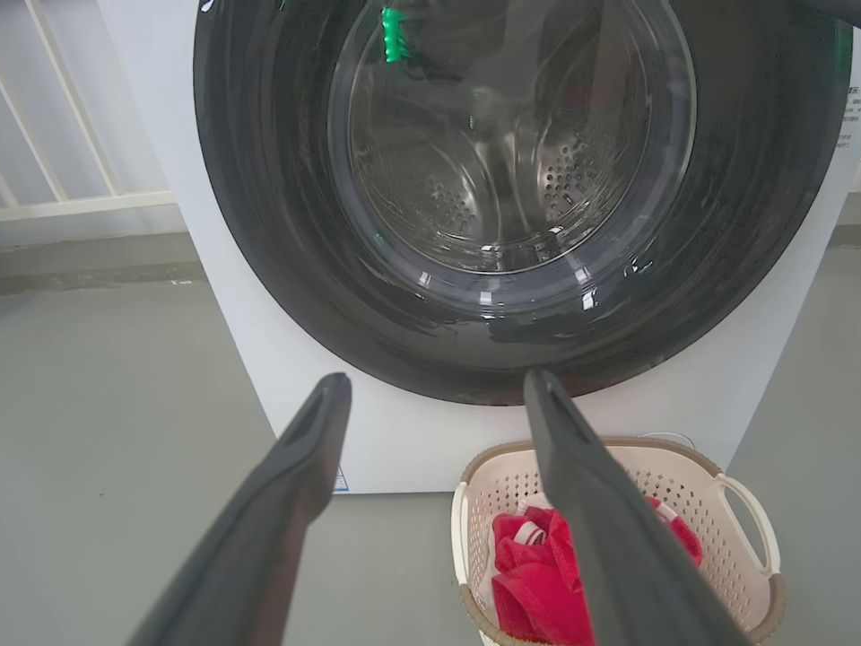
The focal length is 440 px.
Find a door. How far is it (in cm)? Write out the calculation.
Location: (266, 223)
Endpoints: (219, 202), (812, 202)
Apparent size = 812 − 219 = 593 px
True size ≈ 48.9 cm
Distance from the camera = focal length × true size ÷ apparent size = 440 × 48.9 ÷ 593 = 36.3 cm
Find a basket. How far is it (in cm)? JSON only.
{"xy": [716, 528], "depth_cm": 47.8}
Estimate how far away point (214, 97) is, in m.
0.327
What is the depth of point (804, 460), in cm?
66.4
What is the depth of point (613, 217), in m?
0.422
